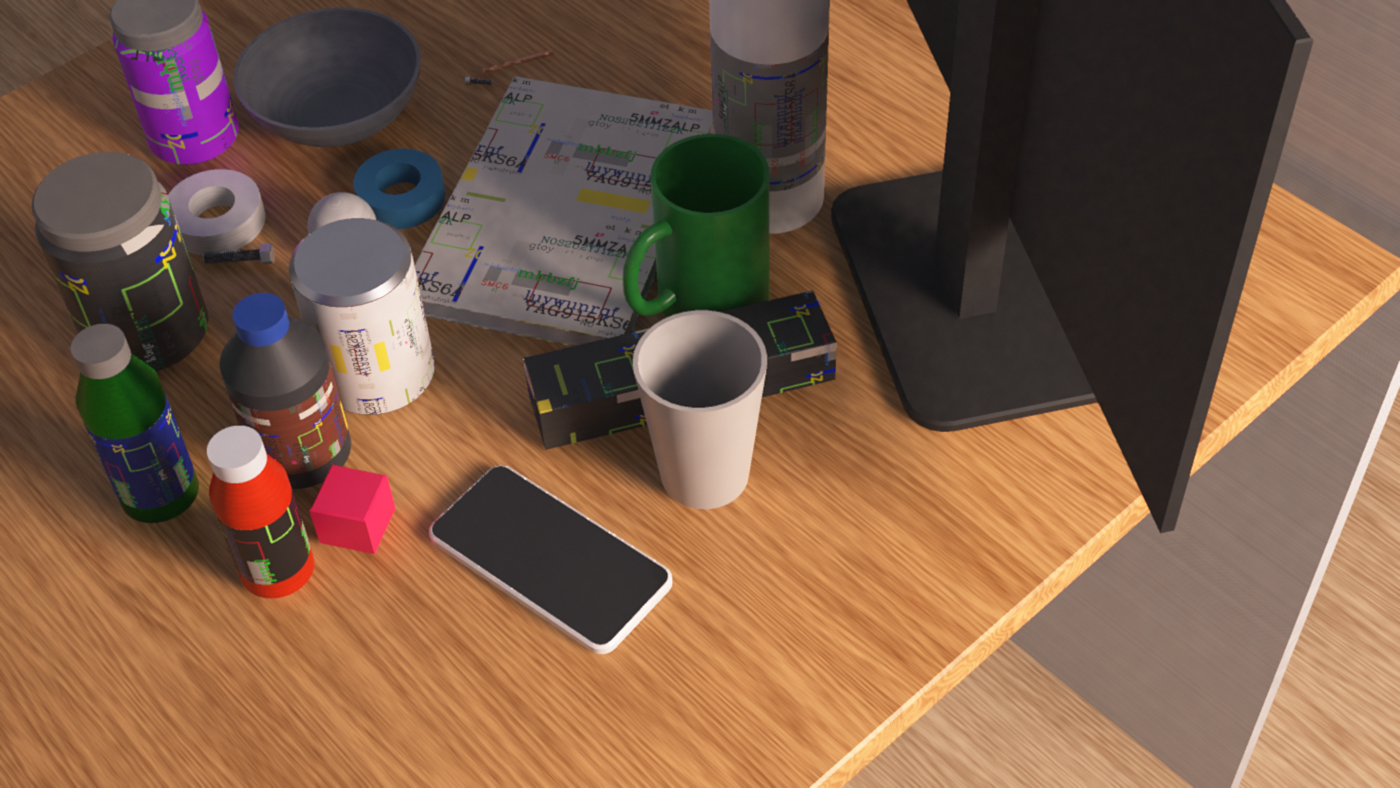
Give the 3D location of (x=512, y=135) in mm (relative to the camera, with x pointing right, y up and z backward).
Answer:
(-133, 184, -1332)

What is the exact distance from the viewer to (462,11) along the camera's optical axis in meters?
1.447

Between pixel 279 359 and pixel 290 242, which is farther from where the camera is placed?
pixel 290 242

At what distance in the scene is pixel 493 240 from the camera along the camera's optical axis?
1265mm

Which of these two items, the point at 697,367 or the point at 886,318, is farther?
the point at 886,318

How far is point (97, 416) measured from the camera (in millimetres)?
1066

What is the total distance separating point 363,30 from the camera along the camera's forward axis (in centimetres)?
138.7

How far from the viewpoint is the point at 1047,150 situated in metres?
1.063

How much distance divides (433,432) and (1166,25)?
0.533 m

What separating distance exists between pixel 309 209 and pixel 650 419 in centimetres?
36.7

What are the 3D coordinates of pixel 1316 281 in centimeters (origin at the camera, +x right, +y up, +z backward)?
(40.9, 7.5, -124.1)

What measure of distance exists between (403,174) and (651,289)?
0.680 ft

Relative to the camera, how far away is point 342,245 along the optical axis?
1134mm

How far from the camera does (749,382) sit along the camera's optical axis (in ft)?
3.630

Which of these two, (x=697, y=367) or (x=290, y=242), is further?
(x=290, y=242)

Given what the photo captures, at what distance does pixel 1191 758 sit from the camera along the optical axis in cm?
186.0

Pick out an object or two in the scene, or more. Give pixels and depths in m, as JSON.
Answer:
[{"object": "phone", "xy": [551, 558], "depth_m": 1.106}, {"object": "jar", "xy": [120, 255], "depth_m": 1.133}]

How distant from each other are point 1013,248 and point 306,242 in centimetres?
46.4
